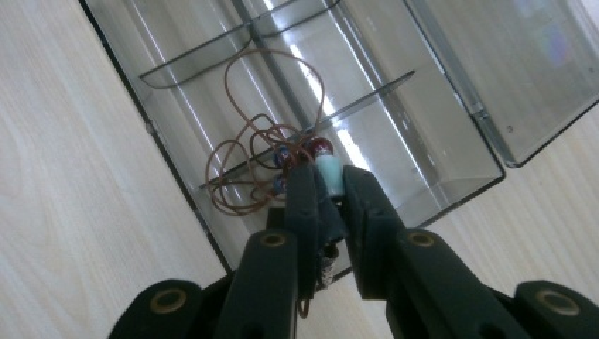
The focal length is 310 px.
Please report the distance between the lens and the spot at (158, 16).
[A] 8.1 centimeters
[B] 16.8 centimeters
B
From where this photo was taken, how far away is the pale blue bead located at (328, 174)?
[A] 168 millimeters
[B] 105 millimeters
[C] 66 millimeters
B
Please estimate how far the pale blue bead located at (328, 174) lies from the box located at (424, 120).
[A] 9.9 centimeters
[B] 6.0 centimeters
A
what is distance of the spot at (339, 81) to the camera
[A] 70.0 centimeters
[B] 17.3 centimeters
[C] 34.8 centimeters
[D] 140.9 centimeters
B
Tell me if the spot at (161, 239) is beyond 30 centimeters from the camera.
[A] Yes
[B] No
B
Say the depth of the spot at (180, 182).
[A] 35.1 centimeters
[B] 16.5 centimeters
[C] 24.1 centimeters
B
